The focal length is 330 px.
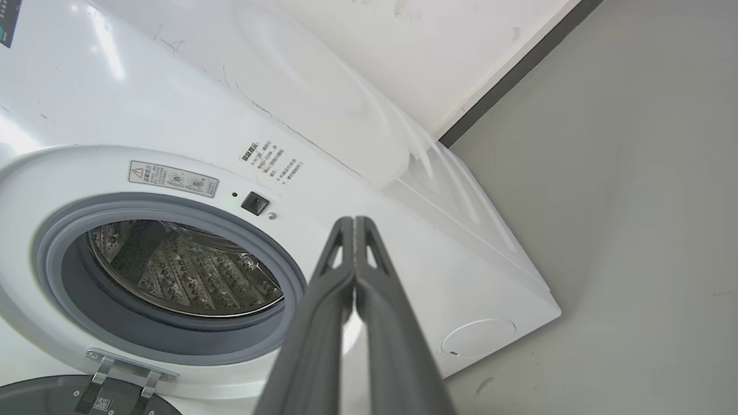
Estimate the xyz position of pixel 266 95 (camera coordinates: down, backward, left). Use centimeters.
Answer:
(-10.1, -28.6, 9.2)

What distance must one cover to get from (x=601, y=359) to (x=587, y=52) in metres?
0.655

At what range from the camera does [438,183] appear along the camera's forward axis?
0.523 metres

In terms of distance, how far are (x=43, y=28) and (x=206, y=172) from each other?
6.12 inches

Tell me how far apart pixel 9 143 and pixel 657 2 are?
1.047 meters

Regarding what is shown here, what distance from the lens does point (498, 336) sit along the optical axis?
20.19 inches

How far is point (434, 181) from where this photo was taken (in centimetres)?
51.6

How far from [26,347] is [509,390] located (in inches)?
28.96

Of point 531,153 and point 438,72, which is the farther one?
point 438,72

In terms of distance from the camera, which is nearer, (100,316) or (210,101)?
(210,101)

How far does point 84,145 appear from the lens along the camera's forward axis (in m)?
0.260

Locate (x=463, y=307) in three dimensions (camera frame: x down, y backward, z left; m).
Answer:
(0.139, -0.455, -0.130)

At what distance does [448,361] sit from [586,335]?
20.7cm

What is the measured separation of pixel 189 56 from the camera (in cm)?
23.8

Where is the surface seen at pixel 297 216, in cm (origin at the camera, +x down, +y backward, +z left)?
(0.9, -35.1, 7.9)

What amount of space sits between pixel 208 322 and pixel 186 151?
1.377 feet

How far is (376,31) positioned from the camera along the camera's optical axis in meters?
0.788

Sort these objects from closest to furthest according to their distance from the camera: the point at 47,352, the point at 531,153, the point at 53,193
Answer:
the point at 53,193 → the point at 47,352 → the point at 531,153

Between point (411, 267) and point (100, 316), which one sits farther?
point (100, 316)

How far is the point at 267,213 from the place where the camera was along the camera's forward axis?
347mm

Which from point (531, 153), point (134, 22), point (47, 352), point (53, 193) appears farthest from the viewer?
point (531, 153)

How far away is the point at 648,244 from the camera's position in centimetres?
47.7

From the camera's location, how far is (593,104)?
2.192 ft
